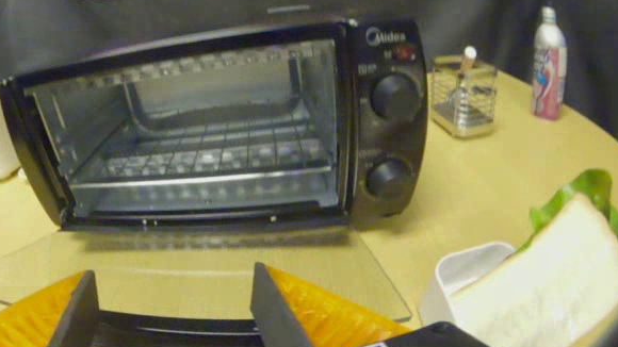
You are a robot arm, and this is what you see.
<question>Along the viewing direction, how far away is the spot at pixel 41,258 (millimetres)?</question>
<answer>278 millimetres</answer>
<question>Who's farther from the camera here, the spot at pixel 256,61 or the spot at pixel 271,275?</question>
<answer>the spot at pixel 256,61</answer>
<question>In this picture, how far from the camera is the spot at pixel 338,106 (millimetres)?</question>
<answer>249 millimetres</answer>
<question>What's the as-the-crow-flies distance from the spot at pixel 271,275 to the spot at pixel 160,280 (millimetres)?</question>
<answer>181 millimetres</answer>
<question>Give the 3D distance separating the spot at pixel 346,331 and the spot at pixel 256,61. Measure in millimetres.</question>
<answer>194 millimetres</answer>
<question>how far away is the spot at pixel 346,331 from the camera in this shot
Measure in millimetres.</question>
<answer>102 millimetres</answer>
<question>Based on this photo, what's the distance between the spot at pixel 338,106 and the spot at pixel 41,258 (millimetres)?</question>
<answer>336 millimetres</answer>
<question>What's the range from the camera to the spot at pixel 160,280 (millimetres)?</question>
<answer>272 millimetres</answer>
